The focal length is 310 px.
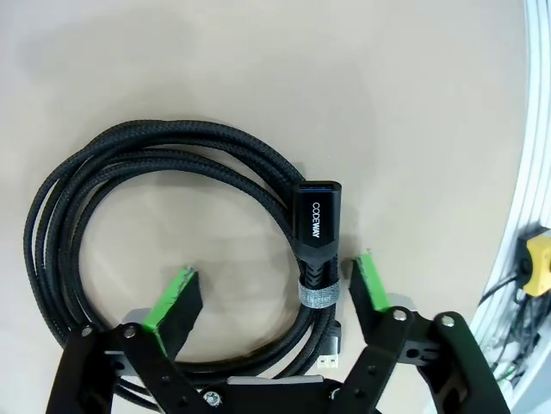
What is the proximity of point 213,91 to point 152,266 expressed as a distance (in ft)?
0.27

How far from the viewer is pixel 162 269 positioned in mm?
138

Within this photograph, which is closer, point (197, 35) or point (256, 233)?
point (197, 35)

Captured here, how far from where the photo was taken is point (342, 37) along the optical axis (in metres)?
0.11

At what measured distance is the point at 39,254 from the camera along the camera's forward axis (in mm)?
118

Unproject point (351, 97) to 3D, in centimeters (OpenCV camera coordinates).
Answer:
(3.3, -4.8, 12.4)

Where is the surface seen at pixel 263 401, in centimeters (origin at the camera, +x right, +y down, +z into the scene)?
(-0.3, 5.2, 7.5)

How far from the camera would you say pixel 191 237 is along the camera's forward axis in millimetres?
135

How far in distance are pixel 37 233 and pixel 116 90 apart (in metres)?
0.08

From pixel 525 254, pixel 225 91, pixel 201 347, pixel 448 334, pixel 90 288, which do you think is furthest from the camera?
pixel 525 254

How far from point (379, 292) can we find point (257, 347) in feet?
0.26

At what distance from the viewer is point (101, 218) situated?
0.13 m

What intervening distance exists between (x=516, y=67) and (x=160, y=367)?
21.9 cm

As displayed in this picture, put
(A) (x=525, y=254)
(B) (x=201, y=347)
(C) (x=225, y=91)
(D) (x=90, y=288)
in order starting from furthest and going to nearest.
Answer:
(A) (x=525, y=254) > (B) (x=201, y=347) > (D) (x=90, y=288) > (C) (x=225, y=91)

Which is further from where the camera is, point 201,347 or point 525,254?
point 525,254

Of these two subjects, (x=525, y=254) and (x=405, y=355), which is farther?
(x=525, y=254)

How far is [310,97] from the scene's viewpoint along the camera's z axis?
4.79 inches

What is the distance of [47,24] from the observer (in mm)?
92

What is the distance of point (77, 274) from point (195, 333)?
0.07 meters

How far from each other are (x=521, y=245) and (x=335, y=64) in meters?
0.42

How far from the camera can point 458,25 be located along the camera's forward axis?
0.381ft

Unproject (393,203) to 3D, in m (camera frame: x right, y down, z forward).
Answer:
(0.057, -0.004, 0.143)

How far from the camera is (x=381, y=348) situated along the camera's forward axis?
0.09m
